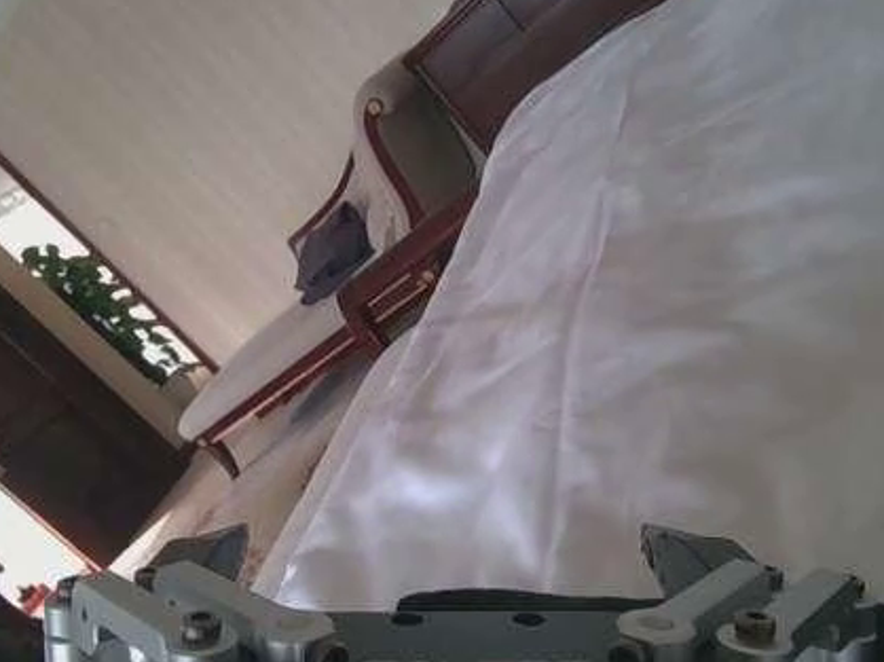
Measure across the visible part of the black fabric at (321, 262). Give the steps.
Actual size ≈ 41.1 cm
Opposite edges: (296, 288), (363, 221)
Size in the image = √((363 − 296)² + (288 − 221)²) = 95 px
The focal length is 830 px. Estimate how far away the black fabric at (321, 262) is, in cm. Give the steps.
Distance = focal length × actual size ÷ size in the image = 830 × 41.1 ÷ 95 = 359.1 cm
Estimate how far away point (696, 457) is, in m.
0.355
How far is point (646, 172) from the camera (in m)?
0.674
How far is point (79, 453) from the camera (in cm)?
464.2
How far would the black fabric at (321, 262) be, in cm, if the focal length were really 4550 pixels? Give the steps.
Distance = focal length × actual size ÷ size in the image = 4550 × 41.1 ÷ 95 = 1968.5 cm
